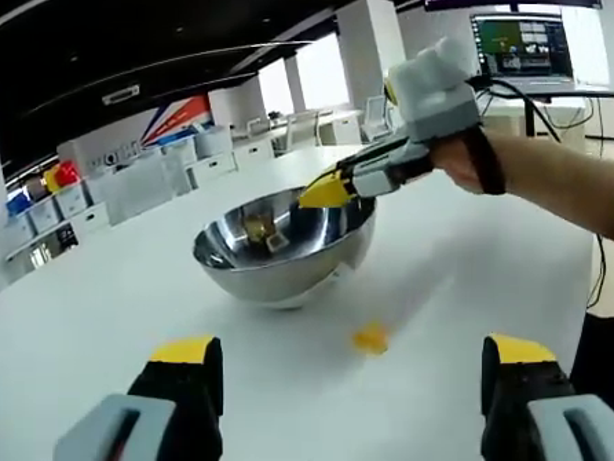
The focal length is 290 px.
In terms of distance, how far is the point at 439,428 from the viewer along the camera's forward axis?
143mm

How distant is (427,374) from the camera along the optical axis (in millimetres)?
186

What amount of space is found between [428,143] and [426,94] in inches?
1.60

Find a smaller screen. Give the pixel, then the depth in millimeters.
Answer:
(522,46), 569 millimeters

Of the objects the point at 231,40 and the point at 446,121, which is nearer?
the point at 446,121

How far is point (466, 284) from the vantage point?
0.260 meters

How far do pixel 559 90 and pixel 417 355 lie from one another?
0.798 m

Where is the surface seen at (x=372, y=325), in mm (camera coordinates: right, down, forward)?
(58, 89, 255)

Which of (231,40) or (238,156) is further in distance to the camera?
(231,40)

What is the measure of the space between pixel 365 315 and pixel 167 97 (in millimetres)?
7896

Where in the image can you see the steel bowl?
(282, 252)

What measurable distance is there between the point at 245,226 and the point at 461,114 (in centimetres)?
27.3

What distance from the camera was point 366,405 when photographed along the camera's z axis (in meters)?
0.180

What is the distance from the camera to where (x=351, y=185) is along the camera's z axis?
25.3 centimetres

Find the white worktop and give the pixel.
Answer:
(69, 321)

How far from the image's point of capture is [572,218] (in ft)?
0.656

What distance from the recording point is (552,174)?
0.193m

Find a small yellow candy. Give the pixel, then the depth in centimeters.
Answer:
(372, 340), 23.8 centimeters

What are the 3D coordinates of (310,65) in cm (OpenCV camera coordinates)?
(-2.8, -323.0, 509.9)

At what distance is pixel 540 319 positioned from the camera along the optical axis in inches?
7.13
